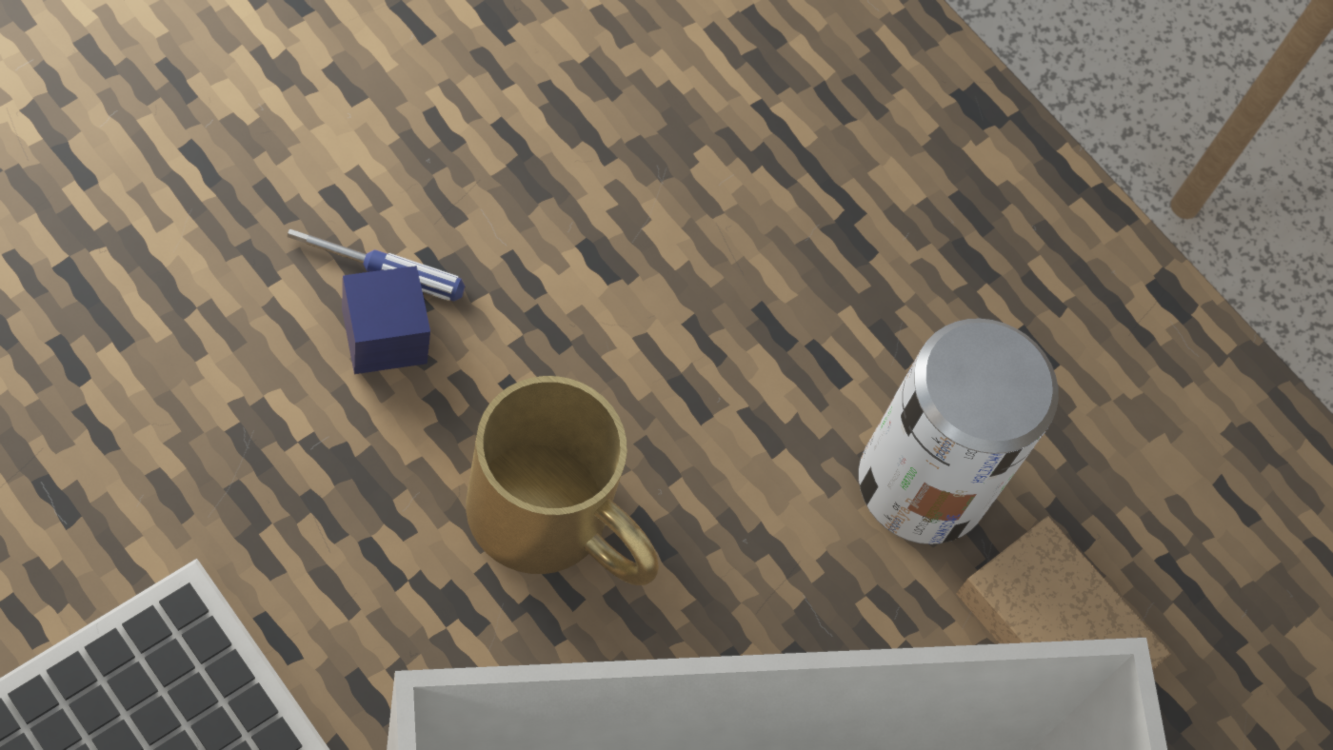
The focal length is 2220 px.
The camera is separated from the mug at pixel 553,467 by 106.8 cm.
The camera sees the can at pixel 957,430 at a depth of 97.5 cm.
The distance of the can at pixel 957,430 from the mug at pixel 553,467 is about 20.5 cm.
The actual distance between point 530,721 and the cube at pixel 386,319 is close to 24.0 cm.
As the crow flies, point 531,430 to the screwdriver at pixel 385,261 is 11.7 cm.
